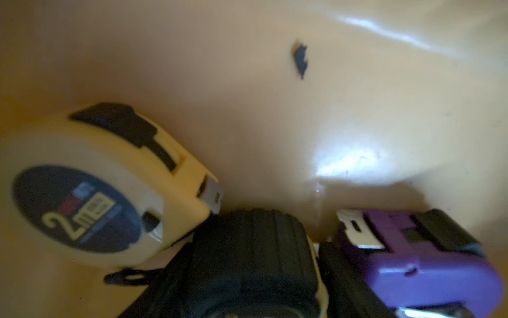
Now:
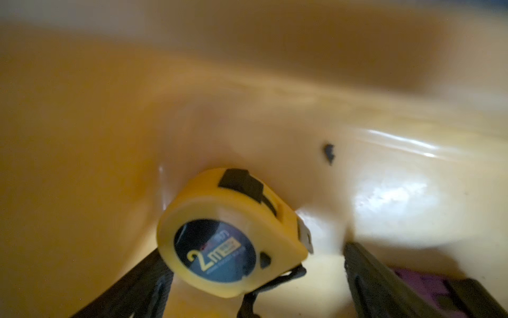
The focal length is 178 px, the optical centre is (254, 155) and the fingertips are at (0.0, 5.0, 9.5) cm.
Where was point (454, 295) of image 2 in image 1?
[421, 227]
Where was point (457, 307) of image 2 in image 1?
[424, 237]
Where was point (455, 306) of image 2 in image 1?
[422, 237]
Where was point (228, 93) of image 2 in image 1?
out of view
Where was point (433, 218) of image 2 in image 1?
[412, 146]
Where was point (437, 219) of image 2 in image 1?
[416, 147]
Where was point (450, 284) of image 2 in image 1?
[417, 217]
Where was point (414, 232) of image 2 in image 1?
[389, 165]
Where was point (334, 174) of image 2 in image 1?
[307, 91]
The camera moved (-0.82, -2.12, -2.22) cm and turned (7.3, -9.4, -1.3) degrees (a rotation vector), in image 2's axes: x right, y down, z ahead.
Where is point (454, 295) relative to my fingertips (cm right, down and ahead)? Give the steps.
In image 1: (421, 227)
Lens distortion: small
Corrected for the turn = (421, 227) rotated by (-7.3, 9.4, 1.3) degrees = (501, 279)
Parallax in x = 501 - 454 = 47 px
Pixels from centre = 501 - 254 = 247 px
Depth = (focal length * move right - pixels from centre * move ahead) / parallax = (178 * (-0.82) - 247 * (-2.22)) / 47 = (-145.96 - (-548.34)) / 47 = 402.38 / 47 = 8.6 cm
Right of the camera: about 9.7 cm
Down from the camera: about 6.3 cm
Offset = (right, down, depth) - fingertips = (9.7, 6.3, 8.6) - (0.0, 5.0, 9.5) = (9.7, 1.3, -0.9) cm
Between the fingers? no
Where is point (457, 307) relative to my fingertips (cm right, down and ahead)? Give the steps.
In image 1: (424, 237)
Lens distortion: small
Corrected for the turn = (424, 237) rotated by (-7.3, 9.4, 1.3) degrees = (507, 294)
Parallax in x = 507 - 457 = 50 px
Pixels from centre = 507 - 254 = 253 px
Depth = (focal length * move right - pixels from centre * move ahead) / parallax = (178 * (-0.82) - 253 * (-2.22)) / 50 = (-145.96 - (-561.66)) / 50 = 415.7 / 50 = 8.3 cm
Right of the camera: about 9.5 cm
Down from the camera: about 6.7 cm
Offset = (right, down, depth) - fingertips = (9.5, 6.7, 8.3) - (0.0, 5.0, 9.5) = (9.5, 1.7, -1.2) cm
Between the fingers? no
